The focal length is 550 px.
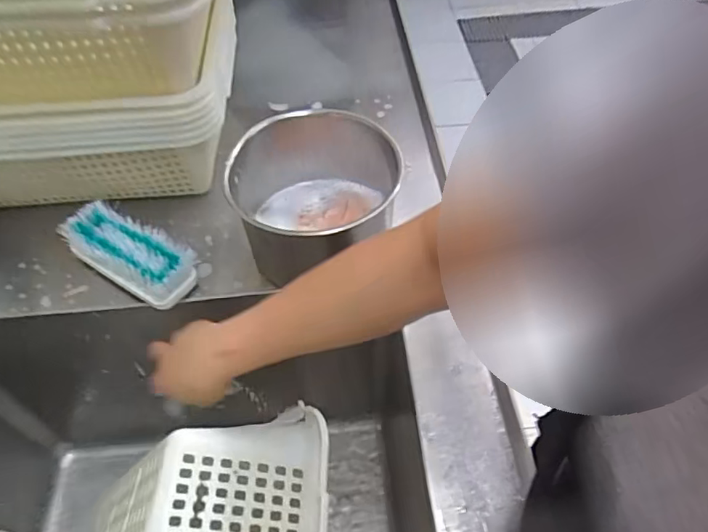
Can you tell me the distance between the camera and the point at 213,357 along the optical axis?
459 mm

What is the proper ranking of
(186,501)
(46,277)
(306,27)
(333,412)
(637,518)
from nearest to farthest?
(637,518)
(186,501)
(46,277)
(333,412)
(306,27)

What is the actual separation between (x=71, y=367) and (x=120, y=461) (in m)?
0.232

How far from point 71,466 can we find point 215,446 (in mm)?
518

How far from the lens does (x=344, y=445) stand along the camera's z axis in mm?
844

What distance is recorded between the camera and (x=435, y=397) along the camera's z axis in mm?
509

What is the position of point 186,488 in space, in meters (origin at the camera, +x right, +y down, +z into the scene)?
(-0.130, 0.172, 0.423)

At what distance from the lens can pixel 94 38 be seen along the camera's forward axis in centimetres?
48.5

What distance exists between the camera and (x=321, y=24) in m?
1.086

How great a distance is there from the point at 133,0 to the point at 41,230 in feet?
1.602

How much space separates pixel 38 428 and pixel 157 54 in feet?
1.878

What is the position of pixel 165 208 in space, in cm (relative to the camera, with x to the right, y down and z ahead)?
(-23.7, -7.2, 68.9)

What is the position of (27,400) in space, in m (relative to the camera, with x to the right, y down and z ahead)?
(-0.435, 0.178, 0.726)

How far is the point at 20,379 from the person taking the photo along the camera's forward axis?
2.266 ft

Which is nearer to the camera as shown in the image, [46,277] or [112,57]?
[112,57]

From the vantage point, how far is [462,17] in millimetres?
2495

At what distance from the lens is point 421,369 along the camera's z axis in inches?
20.99

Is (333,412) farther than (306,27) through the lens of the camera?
No

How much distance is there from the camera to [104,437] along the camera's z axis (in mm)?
842

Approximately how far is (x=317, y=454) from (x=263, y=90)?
766 mm

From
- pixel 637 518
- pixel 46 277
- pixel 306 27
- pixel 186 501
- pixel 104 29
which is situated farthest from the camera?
pixel 306 27

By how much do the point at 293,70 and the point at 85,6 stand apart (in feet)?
2.126

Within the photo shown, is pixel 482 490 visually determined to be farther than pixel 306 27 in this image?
No
